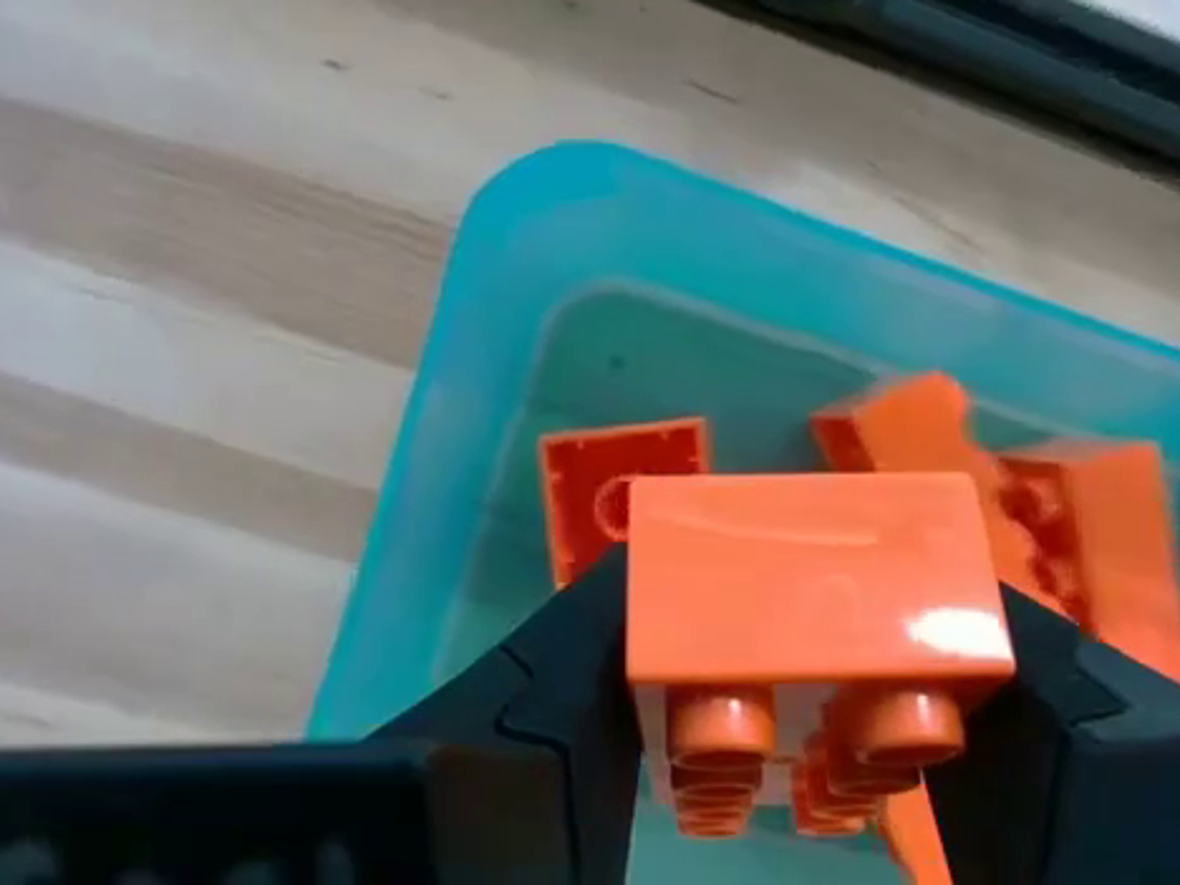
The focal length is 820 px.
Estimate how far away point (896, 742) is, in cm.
6.9
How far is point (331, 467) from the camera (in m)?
0.180
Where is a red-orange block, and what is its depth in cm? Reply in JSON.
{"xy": [1087, 497], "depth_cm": 16.3}
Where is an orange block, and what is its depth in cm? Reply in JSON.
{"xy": [818, 646], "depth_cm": 6.9}
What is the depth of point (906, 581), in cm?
7.1
